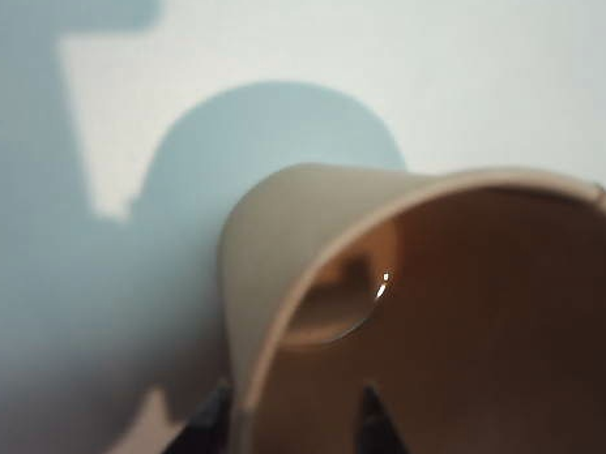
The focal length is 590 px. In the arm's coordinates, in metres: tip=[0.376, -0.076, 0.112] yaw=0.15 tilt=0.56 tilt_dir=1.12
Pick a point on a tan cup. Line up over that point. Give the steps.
Tan cup: pixel (500, 299)
Spot straight below the gripper: (226, 290)
Gap right in the picture ≈ 0.060 m
Gap up in the picture ≈ 0.006 m
Picture right, in the arm's axes = (cos(yaw), sin(yaw)) = (cos(0.15), sin(0.15)) = (0.989, 0.149)
Picture up, in the arm's axes = (-sin(yaw), cos(yaw)) = (-0.149, 0.989)
Move = gap right · picture right + gap up · picture up = 0.060 · (0.989, 0.149) + 0.006 · (-0.149, 0.989) = (0.058, 0.015) m
Goal = tip + move = (0.376, -0.076) + (0.058, 0.015) = (0.434, -0.061) m
Distance to move = √(0.058² + 0.015²) = 0.060 m
Lined up already (within 0.02 m)? 0.060 ≥ 0.02, so no
